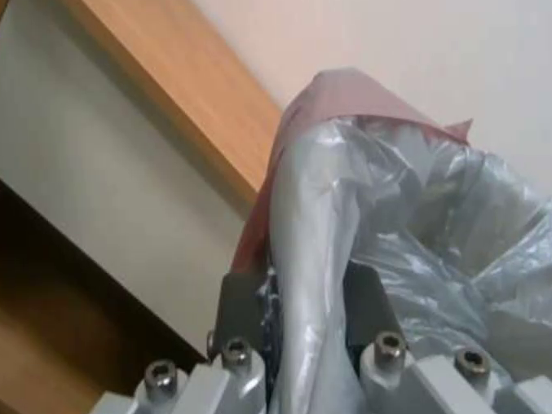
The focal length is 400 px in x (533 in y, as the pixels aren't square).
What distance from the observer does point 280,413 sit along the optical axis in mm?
96

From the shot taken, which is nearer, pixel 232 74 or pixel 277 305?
pixel 277 305

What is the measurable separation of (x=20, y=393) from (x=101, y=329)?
154 millimetres

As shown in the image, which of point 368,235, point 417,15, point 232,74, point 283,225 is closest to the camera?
point 283,225

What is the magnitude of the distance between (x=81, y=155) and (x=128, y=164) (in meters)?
0.04

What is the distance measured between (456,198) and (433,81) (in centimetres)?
56.5

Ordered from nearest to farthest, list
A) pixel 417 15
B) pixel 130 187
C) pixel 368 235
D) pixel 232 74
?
pixel 368 235 < pixel 130 187 < pixel 232 74 < pixel 417 15

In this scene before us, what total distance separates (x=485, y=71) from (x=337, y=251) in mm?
670

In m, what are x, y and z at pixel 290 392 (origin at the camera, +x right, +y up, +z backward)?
(0.004, -0.034, -0.096)

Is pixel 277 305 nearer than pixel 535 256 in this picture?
Yes

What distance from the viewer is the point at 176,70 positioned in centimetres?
39.1

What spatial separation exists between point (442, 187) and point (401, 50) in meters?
0.54

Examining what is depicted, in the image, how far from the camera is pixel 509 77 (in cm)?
67.6

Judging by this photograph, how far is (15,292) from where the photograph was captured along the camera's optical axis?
55.4 cm

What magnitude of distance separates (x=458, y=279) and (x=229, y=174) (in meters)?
0.24

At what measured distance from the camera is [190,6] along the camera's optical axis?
580 millimetres

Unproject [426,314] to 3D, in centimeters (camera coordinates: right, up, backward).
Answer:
(6.3, -3.4, -16.8)

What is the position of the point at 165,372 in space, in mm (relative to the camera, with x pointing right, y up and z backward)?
(-28, -32, -98)

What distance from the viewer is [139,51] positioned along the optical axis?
0.35 meters

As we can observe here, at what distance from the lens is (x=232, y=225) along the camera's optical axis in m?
0.40

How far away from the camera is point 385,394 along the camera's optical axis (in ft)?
0.30

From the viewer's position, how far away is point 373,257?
0.535 ft

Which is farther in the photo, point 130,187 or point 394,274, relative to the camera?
point 130,187
